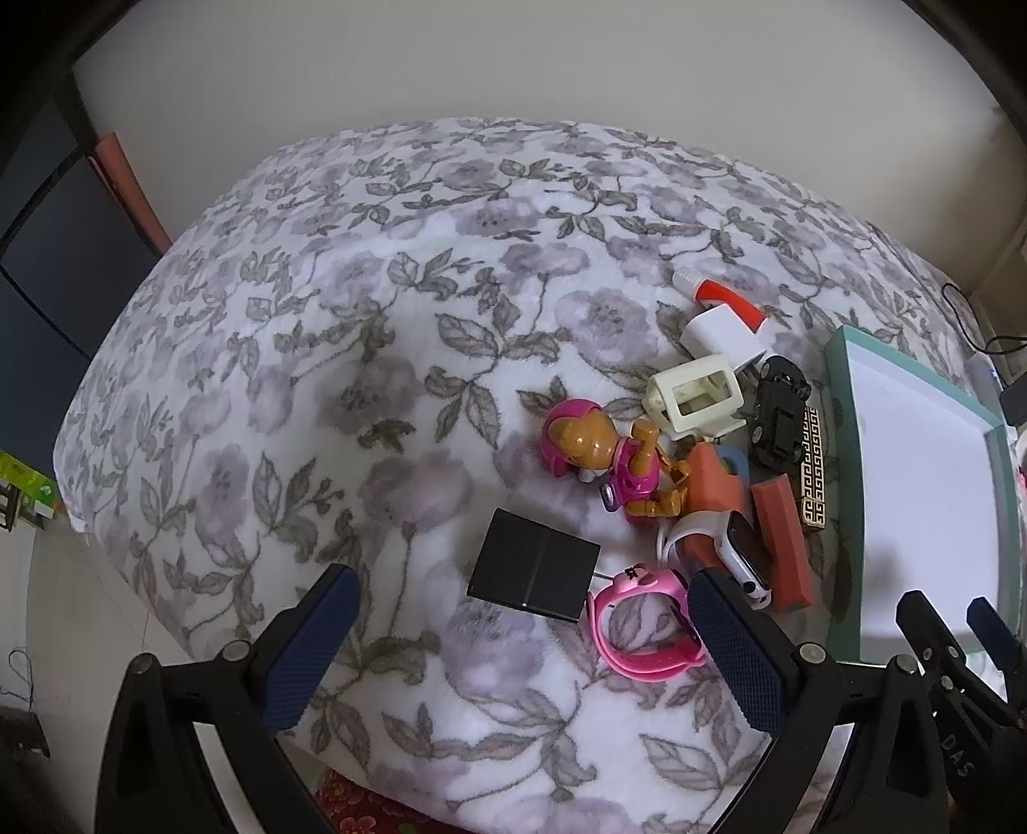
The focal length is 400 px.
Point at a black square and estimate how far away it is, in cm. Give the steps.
Location: (536, 568)
Opposite edges: (480, 550), (588, 587)
Span in pixels = √((588 - 480)² + (587 - 550)²) = 114 px
Real span ≈ 5.0 cm
Distance from the camera = focal length · real span / span in pixels = 400 · 5.0 / 114 = 17.5 cm
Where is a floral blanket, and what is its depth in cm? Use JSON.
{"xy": [337, 369], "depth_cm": 24.6}
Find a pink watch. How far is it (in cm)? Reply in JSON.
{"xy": [650, 664], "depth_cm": 16.0}
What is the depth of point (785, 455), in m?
0.183
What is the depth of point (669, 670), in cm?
15.7
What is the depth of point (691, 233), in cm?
28.1
